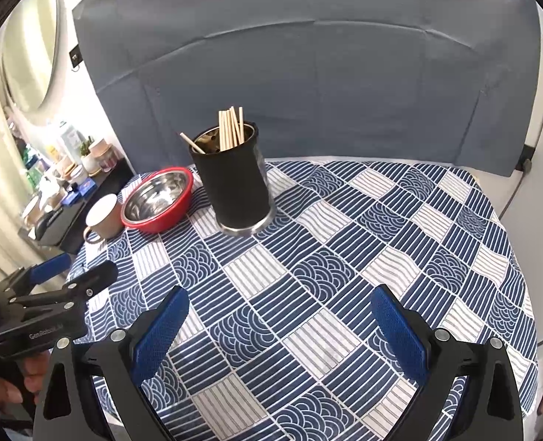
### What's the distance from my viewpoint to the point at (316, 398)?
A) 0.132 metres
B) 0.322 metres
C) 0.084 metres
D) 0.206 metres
D

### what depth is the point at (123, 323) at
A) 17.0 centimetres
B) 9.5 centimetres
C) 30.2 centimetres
C

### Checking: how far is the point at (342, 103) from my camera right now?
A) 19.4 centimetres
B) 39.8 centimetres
B

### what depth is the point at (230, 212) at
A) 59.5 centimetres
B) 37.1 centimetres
B

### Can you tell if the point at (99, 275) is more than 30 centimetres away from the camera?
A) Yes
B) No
B

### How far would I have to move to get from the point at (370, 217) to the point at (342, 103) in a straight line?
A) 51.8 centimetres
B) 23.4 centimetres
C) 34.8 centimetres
B

